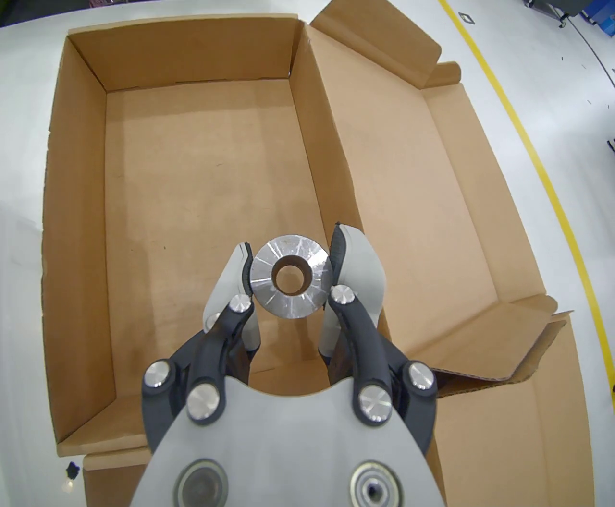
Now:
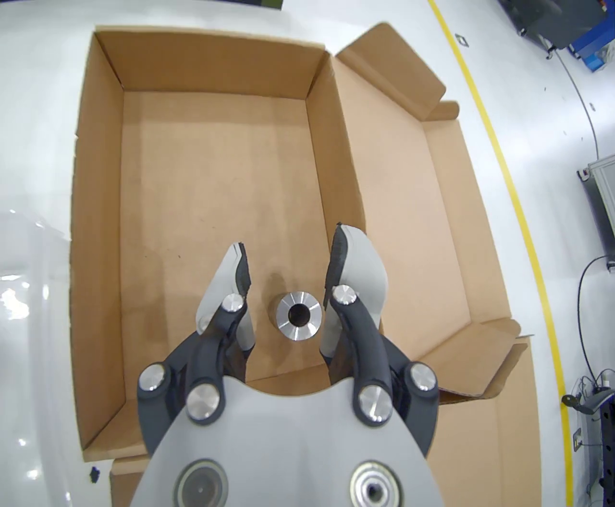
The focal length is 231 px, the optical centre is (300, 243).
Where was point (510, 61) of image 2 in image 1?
[520, 33]
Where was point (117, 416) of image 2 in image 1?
[103, 412]
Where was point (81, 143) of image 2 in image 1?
[55, 138]
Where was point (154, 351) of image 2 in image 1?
[142, 344]
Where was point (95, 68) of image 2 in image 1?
[71, 69]
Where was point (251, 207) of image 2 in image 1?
[237, 192]
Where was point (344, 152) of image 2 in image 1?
[326, 120]
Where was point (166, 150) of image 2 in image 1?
[148, 143]
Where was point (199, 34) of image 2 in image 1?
[167, 22]
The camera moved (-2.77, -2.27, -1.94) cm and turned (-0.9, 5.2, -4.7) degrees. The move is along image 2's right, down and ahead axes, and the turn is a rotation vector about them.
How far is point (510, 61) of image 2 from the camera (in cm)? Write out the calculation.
Match in image 1: (520, 33)
Lens distortion: too large to triangulate
Depth ≈ 176.6 cm
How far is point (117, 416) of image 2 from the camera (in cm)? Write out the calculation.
Match in image 1: (103, 412)
Lens distortion: too large to triangulate
Depth ≈ 16.0 cm
